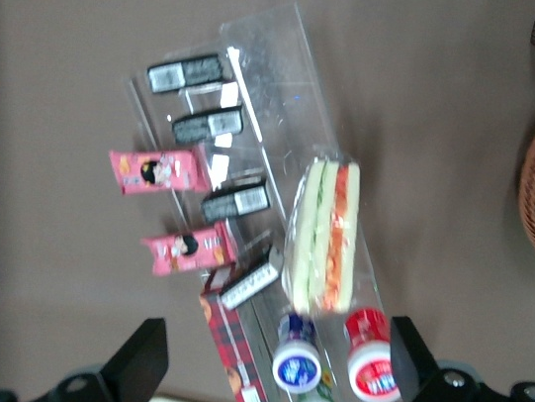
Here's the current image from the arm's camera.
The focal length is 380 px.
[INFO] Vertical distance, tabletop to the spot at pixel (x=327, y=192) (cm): 18.0
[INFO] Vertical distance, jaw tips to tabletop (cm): 39.3
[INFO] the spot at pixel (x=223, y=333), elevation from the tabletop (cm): 11.3
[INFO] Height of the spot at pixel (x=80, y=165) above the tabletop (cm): 0.0
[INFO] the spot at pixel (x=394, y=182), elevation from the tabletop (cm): 0.0
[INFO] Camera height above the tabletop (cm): 52.9
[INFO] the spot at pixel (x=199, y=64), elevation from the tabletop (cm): 14.5
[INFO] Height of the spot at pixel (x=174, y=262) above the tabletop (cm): 6.7
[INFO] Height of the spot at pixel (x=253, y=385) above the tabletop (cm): 11.3
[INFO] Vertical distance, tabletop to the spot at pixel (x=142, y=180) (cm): 6.8
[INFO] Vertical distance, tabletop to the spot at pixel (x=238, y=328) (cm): 11.3
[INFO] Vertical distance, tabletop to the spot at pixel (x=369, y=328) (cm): 18.6
